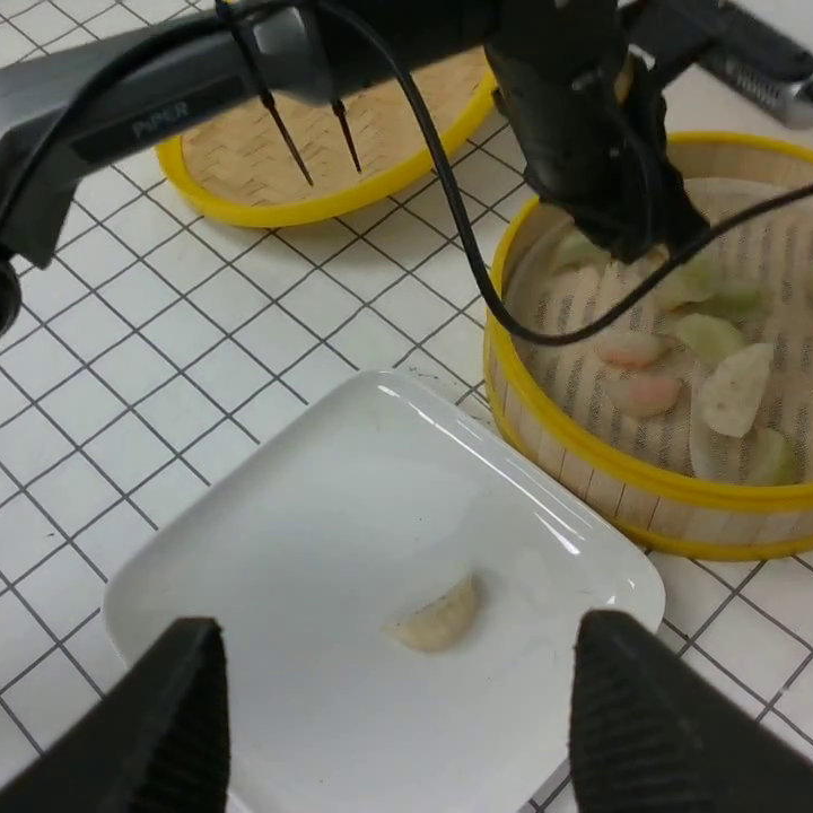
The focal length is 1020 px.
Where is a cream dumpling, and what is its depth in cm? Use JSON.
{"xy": [436, 615], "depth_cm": 55.1}
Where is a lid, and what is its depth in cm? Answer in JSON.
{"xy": [289, 174], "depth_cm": 71.4}
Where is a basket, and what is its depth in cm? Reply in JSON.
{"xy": [746, 497], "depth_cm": 51.5}
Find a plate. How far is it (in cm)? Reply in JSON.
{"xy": [317, 508], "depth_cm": 60.0}
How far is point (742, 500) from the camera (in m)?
0.517
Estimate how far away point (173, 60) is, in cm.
36.6
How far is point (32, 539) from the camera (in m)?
0.608
